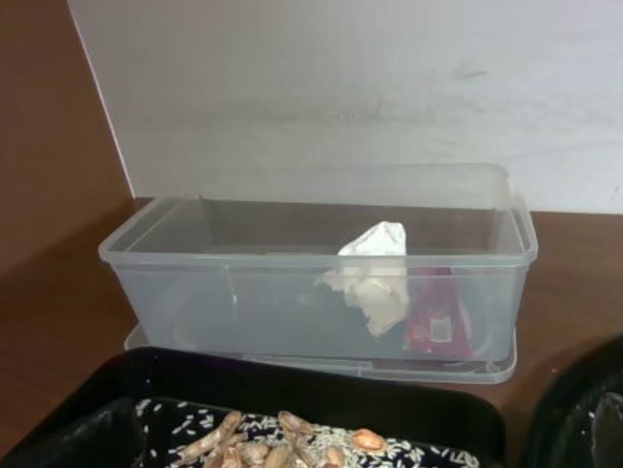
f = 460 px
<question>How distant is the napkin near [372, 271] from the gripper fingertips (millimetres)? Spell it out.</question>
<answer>two hundred six millimetres</answer>
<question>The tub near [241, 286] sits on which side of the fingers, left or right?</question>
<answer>left</answer>
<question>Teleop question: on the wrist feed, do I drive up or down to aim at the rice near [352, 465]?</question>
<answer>down</answer>
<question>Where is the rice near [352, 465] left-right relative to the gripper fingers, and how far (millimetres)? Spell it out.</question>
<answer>left: eleven millimetres</answer>
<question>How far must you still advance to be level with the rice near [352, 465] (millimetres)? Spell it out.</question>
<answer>one hundred thirty millimetres</answer>
